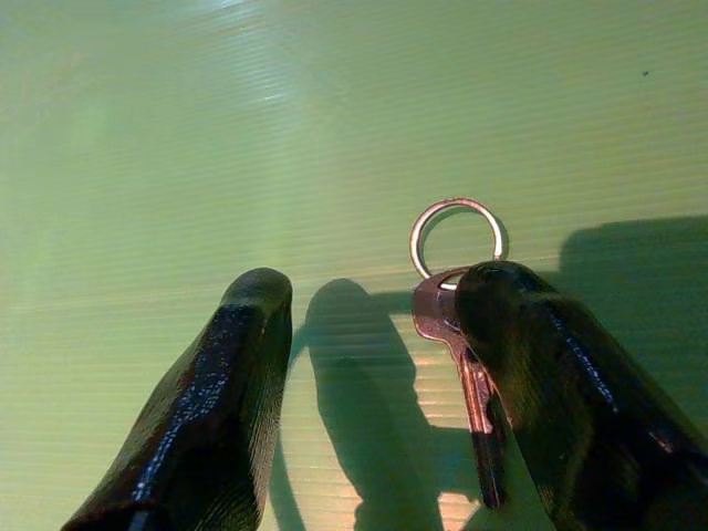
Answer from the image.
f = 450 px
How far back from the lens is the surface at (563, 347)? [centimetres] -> 6.8 centimetres
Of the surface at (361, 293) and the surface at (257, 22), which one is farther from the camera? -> The surface at (257, 22)
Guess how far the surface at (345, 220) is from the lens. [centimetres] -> 13.0 centimetres
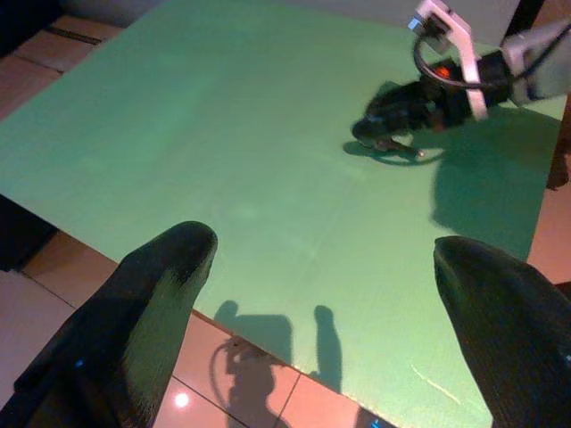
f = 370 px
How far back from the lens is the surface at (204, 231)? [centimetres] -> 9.8 centimetres
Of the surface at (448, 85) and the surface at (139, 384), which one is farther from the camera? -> The surface at (448, 85)
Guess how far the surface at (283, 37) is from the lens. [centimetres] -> 48.5 centimetres
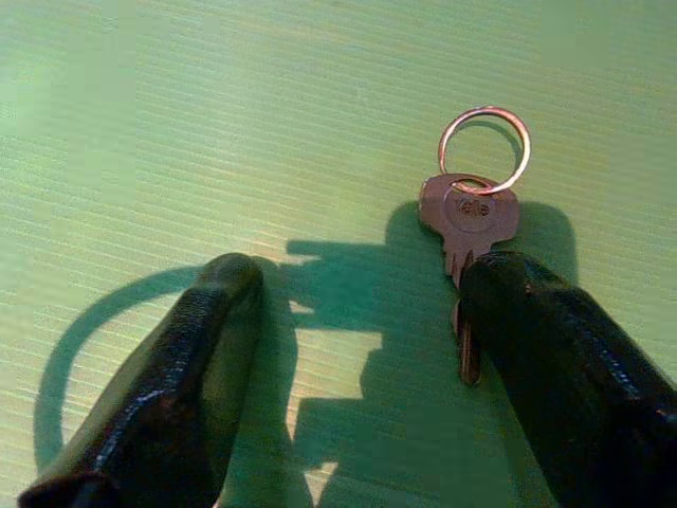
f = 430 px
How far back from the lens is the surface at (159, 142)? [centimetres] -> 12.2 centimetres
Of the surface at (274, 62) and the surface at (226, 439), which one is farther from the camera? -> The surface at (274, 62)
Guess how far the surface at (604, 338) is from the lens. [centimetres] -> 6.4 centimetres
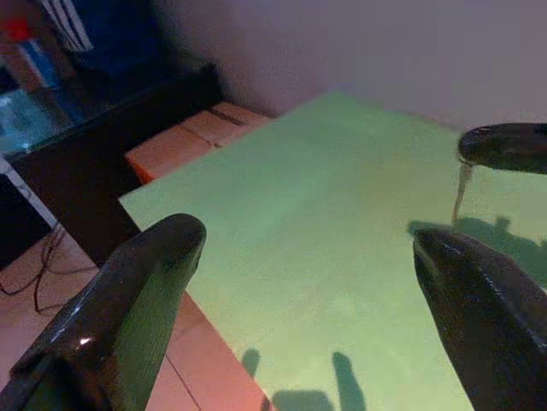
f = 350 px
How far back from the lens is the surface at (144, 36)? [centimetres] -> 91.7 centimetres
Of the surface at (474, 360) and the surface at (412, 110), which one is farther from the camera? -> The surface at (412, 110)
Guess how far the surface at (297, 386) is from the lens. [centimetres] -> 29.7 centimetres
